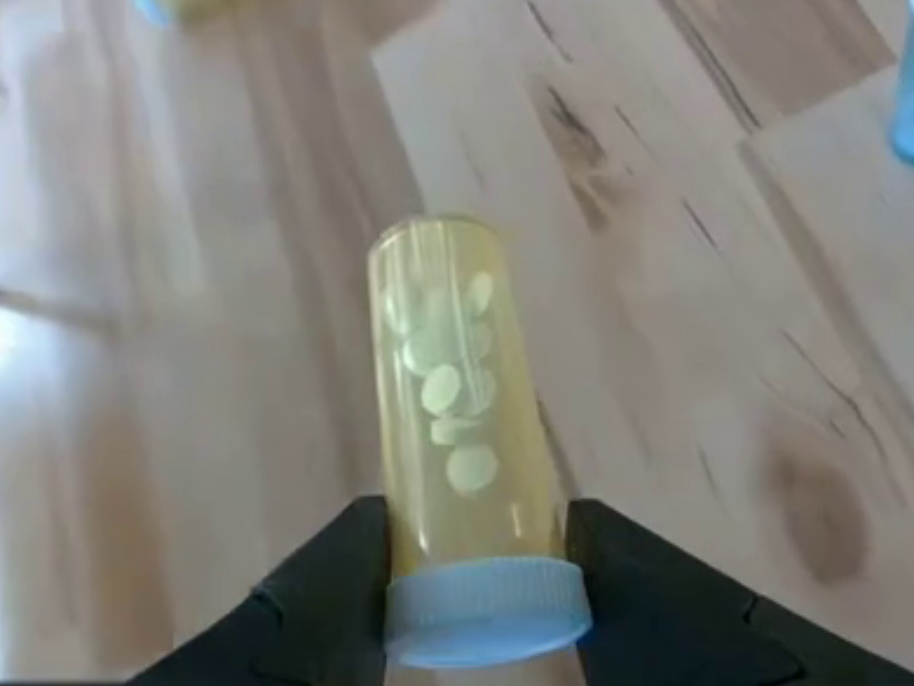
the yellow bottle @ [488, 605] how wide
I need it in inches. Number only.
Answer:
0.9
Camera-to-yellow bottle @ [488, 605] range? I need it in inches. Number only.
Answer:
3.3
